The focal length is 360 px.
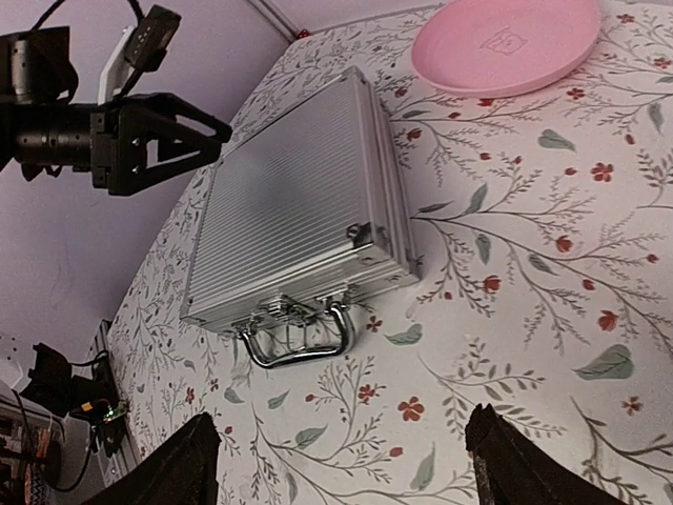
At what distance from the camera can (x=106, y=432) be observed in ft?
1.36

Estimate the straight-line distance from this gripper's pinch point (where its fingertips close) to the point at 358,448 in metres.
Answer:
0.14

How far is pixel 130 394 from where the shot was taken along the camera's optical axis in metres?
0.43

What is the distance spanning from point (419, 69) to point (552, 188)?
181mm

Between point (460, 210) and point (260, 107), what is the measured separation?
1.456ft

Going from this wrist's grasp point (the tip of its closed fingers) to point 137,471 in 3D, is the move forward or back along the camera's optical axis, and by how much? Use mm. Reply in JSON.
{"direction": "back", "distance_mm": 34}

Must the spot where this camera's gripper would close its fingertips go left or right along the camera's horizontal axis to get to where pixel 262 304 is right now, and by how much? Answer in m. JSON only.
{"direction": "left", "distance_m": 0.058}

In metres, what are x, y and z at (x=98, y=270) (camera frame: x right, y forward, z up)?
(-0.471, 0.597, -0.040)

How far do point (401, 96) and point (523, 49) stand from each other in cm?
13.7

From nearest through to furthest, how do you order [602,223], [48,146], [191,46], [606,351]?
[606,351] < [602,223] < [48,146] < [191,46]

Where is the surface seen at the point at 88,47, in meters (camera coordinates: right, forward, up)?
(-0.443, 0.460, 0.360)

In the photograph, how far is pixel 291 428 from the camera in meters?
0.25

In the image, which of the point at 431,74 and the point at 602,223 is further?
the point at 431,74

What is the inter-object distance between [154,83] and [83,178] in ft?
0.72

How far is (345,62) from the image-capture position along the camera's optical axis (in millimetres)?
462

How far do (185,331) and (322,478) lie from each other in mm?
262

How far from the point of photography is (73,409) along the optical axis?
0.39m

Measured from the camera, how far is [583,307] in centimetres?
16.9

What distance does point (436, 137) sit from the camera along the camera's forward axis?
295 millimetres

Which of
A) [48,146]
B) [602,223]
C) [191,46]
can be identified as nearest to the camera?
[602,223]

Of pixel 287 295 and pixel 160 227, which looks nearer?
pixel 287 295

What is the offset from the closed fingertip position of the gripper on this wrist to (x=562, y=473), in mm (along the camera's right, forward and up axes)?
(45, -39, 6)

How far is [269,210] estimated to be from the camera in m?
0.28

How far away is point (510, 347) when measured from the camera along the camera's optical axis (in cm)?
18.7

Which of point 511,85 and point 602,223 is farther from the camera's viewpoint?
point 511,85

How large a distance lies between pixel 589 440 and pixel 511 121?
0.765 ft

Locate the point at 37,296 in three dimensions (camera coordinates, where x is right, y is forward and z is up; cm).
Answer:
(-58.2, 52.1, -8.9)
